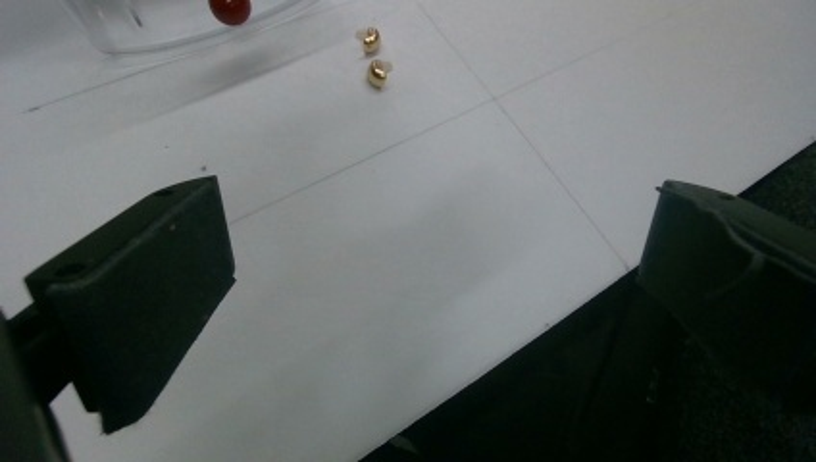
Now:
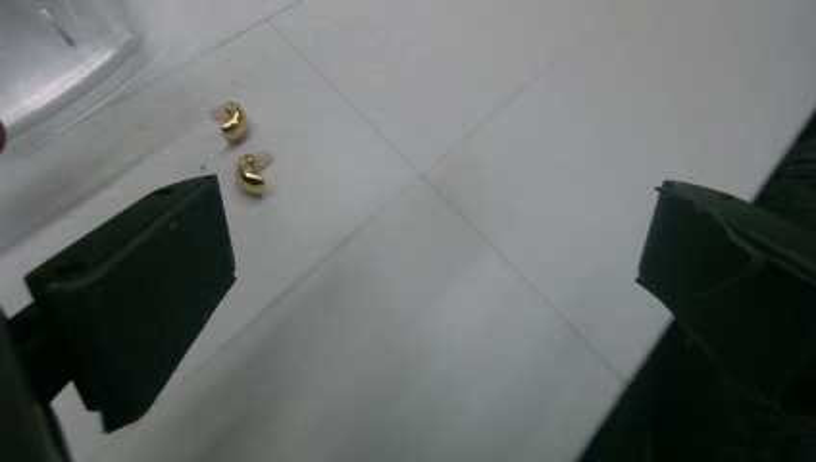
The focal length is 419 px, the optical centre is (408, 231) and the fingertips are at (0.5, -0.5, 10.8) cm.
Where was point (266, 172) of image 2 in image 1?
[387, 75]
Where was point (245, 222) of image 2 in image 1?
[367, 102]
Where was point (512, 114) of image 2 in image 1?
[572, 72]
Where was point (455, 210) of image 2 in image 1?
[514, 126]
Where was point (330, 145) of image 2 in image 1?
[433, 67]
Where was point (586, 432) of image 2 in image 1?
[582, 294]
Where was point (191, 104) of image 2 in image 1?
[345, 27]
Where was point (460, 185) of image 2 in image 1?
[522, 111]
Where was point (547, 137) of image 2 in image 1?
[597, 93]
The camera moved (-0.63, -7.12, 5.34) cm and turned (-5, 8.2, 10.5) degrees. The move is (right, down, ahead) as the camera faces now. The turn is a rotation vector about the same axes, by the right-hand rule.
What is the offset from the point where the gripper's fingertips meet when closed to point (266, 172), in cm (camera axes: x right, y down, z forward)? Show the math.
In image 1: (387, 75)
Lens distortion: small
With the camera's turn undone = (387, 75) rotated by (5, -8.2, -10.5) degrees = (291, 40)
Parallax in y = 40 − 172 = -132 px
Pixels from centre = 40 − 231 = -191 px
Depth = (focal length × move down − pixels from centre × move ahead) / parallax = (419 × (-7.12) − (-191) × 5.34) / (-132) = (-2983.28 − (-1019.94)) / (-132) = -1963.34 / (-132) = 14.9 cm
Right of the camera = (x − centre x) × depth / focal length = (266 − 408) × 14.9 / 419 = -5.0 cm
Down from the camera = (y − centre y) × depth / focal length = (172 − 231) × 14.9 / 419 = -2.1 cm
Offset = (right, down, depth) − fingertips = (-5.0, -2.1, 14.9) − (0.5, -0.5, 10.8) = (-5.5, -1.6, 4.1) cm
Would closing now pinch that exact spot? no
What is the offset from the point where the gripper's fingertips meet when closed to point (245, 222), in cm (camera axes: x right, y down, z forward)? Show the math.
In image 1: (367, 102)
Lens distortion: small
With the camera's turn undone = (367, 102) rotated by (5, -8.2, -10.5) degrees = (275, 72)
Parallax in y = 72 − 222 = -150 px
Pixels from centre = 72 − 231 = -159 px
Depth = (focal length × move down − pixels from centre × move ahead) / parallax = (419 × (-7.12) − (-159) × 5.34) / (-150) = (-2983.28 − (-849.06)) / (-150) = -2134.22 / (-150) = 14.2 cm
Right of the camera = (x − centre x) × depth / focal length = (245 − 408) × 14.2 / 419 = -5.5 cm
Down from the camera = (y − centre y) × depth / focal length = (222 − 231) × 14.2 / 419 = -0.3 cm
Offset = (right, down, depth) − fingertips = (-5.5, -0.3, 14.2) − (0.5, -0.5, 10.8) = (-6.0, 0.2, 3.4) cm
Would closing now pinch that exact spot? no
